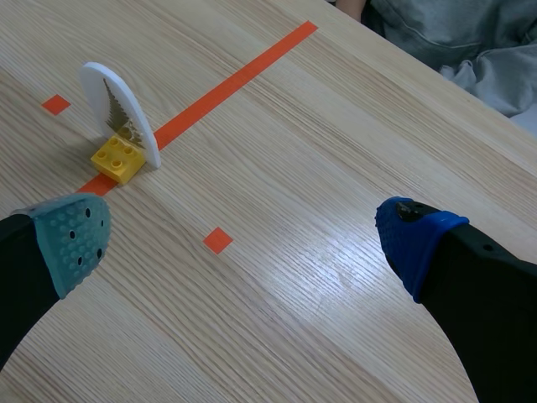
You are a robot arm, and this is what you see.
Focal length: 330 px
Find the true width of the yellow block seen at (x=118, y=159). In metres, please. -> 0.037 m.
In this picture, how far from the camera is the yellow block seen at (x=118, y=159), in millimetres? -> 300 mm.
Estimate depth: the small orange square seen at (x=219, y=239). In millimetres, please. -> 309 mm.
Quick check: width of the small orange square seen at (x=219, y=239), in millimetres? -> 20 mm.
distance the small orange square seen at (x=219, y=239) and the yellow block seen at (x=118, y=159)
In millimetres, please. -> 118 mm.
